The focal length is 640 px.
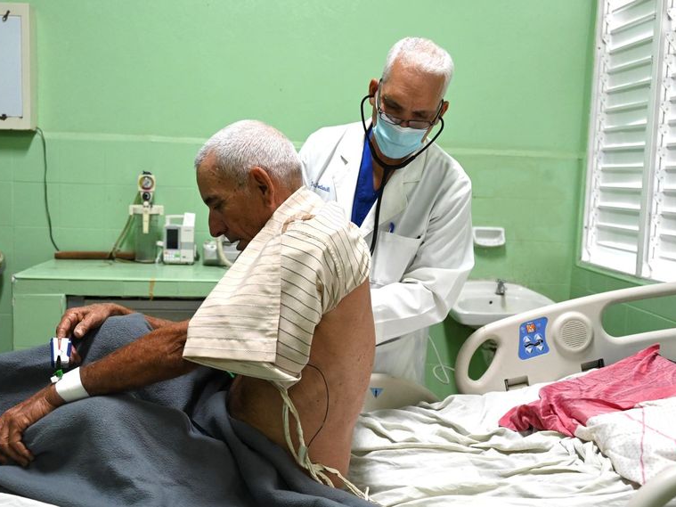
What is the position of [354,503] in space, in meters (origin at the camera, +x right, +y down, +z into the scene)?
(0.03, 0.46, 1.17)

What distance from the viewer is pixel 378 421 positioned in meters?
1.64

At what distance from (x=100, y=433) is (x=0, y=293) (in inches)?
91.5

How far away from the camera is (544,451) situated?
1575mm

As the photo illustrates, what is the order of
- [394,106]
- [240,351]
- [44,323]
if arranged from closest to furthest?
[240,351]
[394,106]
[44,323]

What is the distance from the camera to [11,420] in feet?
3.95

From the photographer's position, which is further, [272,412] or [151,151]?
[151,151]

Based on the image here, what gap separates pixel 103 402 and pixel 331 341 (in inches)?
17.3

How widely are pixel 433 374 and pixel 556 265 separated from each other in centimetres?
87

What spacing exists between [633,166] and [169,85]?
2.18 metres

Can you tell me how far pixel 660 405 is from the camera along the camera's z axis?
4.98ft

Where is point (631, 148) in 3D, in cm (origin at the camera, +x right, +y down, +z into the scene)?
(132, -47, 290)

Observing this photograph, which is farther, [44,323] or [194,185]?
[194,185]

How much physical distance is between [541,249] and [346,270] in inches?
94.3

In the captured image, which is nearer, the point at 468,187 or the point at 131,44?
the point at 468,187

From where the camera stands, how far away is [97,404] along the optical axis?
1152 mm

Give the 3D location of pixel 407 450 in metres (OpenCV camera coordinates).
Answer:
(0.17, 0.48, 1.55)

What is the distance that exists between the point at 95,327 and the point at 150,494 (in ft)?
1.66

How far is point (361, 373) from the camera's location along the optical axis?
1.35 metres

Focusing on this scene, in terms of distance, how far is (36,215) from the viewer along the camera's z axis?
3068 mm

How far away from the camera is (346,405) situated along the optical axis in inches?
51.9

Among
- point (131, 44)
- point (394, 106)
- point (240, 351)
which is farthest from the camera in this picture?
point (131, 44)

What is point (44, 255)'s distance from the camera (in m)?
3.10
